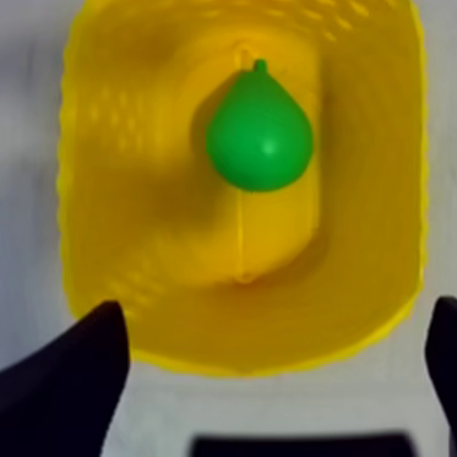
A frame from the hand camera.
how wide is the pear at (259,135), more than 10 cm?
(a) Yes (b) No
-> b
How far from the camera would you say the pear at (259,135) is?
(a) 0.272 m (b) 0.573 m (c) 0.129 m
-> a
